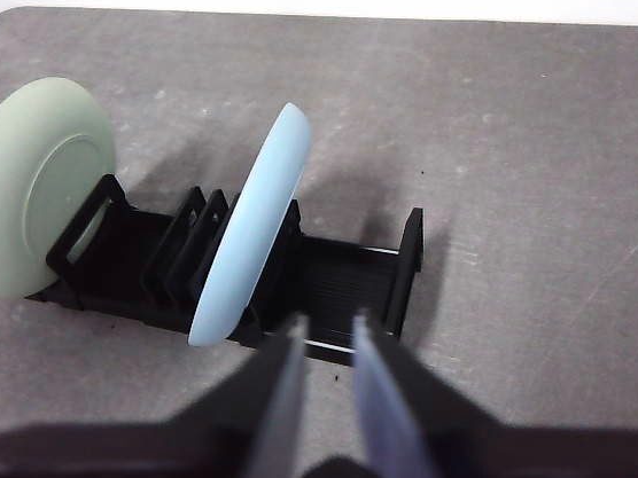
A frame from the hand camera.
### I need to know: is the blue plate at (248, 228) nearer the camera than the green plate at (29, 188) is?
Yes

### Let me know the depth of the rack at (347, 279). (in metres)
0.475 metres

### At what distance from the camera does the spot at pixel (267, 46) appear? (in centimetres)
72.7 centimetres

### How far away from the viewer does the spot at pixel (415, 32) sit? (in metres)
0.696 metres

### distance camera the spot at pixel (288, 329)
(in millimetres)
121 millimetres

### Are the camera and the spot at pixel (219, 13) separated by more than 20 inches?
Yes

